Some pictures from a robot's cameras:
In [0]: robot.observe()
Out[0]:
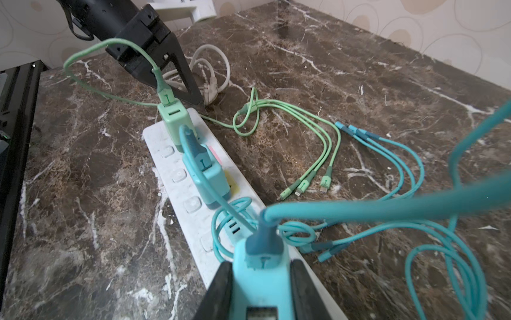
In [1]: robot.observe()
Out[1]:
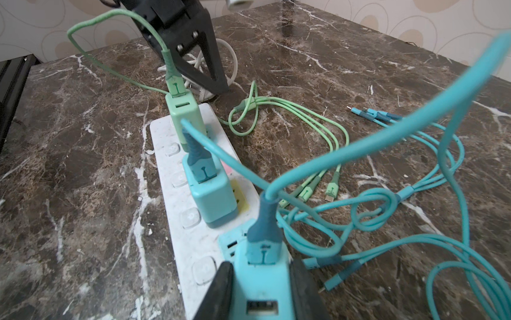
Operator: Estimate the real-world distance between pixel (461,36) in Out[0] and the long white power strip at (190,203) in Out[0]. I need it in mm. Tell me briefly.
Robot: My estimate is 560 mm.
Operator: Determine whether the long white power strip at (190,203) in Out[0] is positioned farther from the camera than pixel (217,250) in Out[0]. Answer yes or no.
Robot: yes
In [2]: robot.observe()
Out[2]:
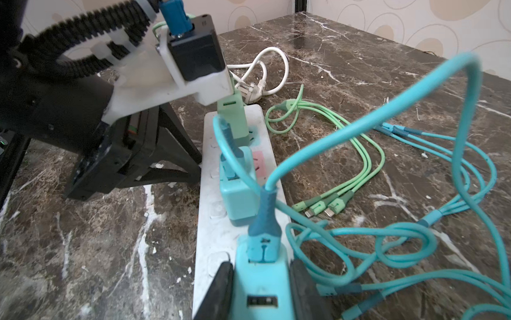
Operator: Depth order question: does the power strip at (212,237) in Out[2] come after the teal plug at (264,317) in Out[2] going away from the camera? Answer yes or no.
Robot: yes
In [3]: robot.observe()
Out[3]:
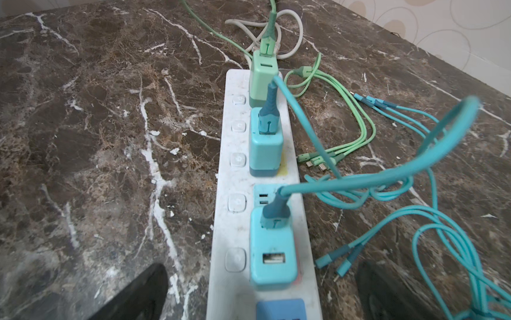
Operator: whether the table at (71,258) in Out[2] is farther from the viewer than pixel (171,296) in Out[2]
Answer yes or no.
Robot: yes
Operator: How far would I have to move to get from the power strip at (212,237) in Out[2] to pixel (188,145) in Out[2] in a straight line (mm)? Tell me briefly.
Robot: approx 99 mm
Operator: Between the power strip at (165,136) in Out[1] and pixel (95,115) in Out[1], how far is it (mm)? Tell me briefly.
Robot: About 177 mm.
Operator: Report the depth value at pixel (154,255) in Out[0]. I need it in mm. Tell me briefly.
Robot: Close to 211 mm.
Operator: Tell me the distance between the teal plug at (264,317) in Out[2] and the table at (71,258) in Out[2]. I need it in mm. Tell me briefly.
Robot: roughly 227 mm
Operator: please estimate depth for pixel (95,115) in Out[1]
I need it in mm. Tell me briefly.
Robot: Roughly 320 mm from the viewpoint.
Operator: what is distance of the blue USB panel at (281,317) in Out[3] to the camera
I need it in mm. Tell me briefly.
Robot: I'd say 131 mm.
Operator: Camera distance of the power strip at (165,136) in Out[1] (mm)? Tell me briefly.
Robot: About 231 mm.
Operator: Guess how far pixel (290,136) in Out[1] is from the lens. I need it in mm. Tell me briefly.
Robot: Close to 262 mm.
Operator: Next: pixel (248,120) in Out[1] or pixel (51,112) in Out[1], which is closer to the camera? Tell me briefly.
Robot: The nearer one is pixel (248,120) in Out[1].
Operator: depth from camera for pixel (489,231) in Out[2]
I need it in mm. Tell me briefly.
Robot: About 166 mm.
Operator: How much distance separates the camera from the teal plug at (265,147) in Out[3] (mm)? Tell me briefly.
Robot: Around 163 mm.
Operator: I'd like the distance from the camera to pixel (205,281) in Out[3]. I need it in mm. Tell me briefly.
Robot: Somewhere near 168 mm.
